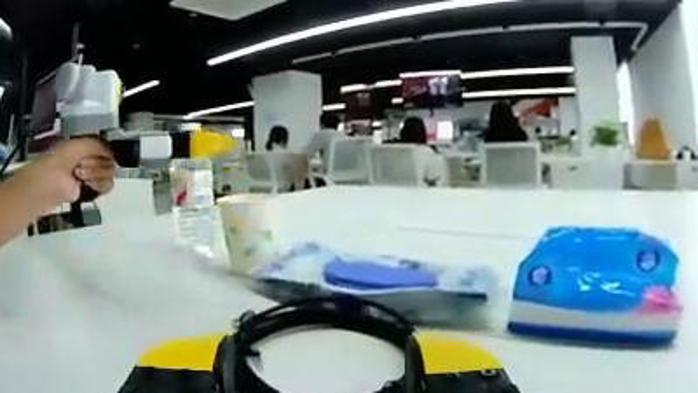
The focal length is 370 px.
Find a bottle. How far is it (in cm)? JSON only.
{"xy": [196, 212], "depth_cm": 48.4}
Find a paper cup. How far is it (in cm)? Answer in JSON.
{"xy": [246, 212], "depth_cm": 38.0}
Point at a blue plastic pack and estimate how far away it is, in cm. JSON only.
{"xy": [599, 285], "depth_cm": 18.6}
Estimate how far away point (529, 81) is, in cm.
476.0
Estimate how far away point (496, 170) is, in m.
2.507
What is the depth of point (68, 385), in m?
0.162
